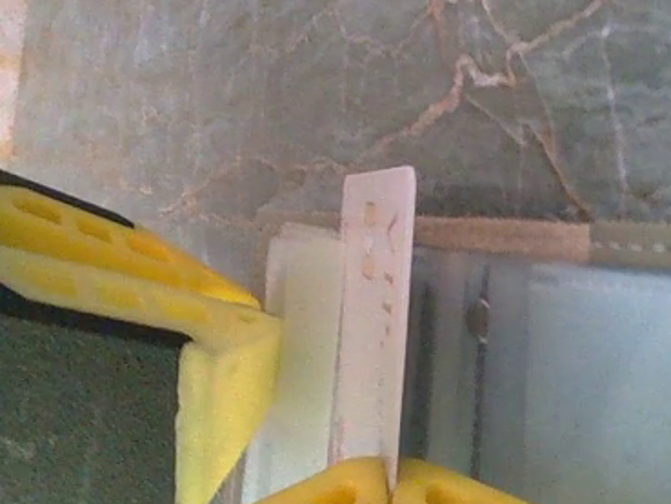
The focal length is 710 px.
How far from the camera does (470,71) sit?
0.389 feet

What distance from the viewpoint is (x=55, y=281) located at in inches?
4.48

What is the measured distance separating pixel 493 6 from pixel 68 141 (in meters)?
0.297

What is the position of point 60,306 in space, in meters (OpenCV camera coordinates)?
(-0.039, 0.008, 0.106)

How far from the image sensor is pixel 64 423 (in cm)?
10.6

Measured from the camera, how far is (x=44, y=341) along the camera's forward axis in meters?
0.100

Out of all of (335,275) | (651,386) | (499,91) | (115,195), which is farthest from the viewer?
(115,195)

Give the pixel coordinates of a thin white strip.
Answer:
(373, 315)

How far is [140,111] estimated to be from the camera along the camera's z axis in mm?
267

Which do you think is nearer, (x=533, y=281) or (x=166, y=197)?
(x=533, y=281)

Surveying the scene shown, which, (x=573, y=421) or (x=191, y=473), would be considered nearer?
(x=573, y=421)

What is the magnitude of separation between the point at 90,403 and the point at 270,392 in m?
0.043

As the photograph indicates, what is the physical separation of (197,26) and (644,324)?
17.7 centimetres

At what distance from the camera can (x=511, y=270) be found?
0.359 ft

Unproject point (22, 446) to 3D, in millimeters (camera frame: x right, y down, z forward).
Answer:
(-44, 27, 104)

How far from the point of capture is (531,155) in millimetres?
107

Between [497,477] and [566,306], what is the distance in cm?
3.1

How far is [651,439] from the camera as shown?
0.088m
